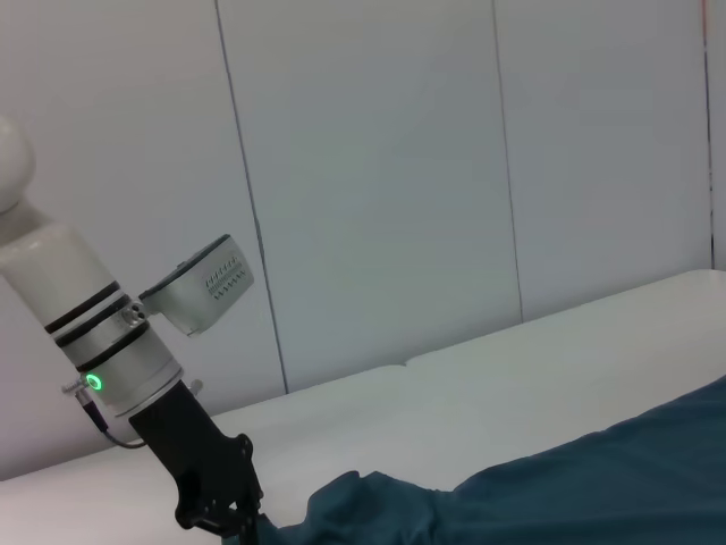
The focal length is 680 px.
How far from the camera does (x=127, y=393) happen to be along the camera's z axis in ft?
1.56

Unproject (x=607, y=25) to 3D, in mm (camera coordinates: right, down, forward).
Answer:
(352, -369, 1027)

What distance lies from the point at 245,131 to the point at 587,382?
504mm

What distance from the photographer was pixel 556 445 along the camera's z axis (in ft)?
2.18

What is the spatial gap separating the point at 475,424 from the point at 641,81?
2.122 ft

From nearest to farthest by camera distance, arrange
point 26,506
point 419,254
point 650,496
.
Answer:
point 650,496 → point 26,506 → point 419,254

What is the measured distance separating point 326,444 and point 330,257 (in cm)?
27.3

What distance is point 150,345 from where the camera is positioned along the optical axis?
1.604 ft

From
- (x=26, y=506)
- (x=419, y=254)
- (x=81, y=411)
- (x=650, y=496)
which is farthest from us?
(x=419, y=254)

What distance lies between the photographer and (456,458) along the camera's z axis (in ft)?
2.18

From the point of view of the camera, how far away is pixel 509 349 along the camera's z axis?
3.107 feet

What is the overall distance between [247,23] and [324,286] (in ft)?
1.12

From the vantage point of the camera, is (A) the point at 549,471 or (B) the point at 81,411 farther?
(B) the point at 81,411

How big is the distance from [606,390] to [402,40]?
1.655ft

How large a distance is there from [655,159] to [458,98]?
37.8cm

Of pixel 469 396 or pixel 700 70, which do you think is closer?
pixel 469 396

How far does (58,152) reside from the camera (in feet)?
2.50

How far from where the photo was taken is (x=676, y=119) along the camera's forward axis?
1114 mm

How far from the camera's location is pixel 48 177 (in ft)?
2.51

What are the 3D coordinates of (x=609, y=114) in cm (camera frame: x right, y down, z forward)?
(36.7, -24.7, 106.0)

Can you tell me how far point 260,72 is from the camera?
83.5cm

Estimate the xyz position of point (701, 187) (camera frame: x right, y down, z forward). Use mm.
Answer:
(557, -147, 1164)

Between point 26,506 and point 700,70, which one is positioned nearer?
point 26,506
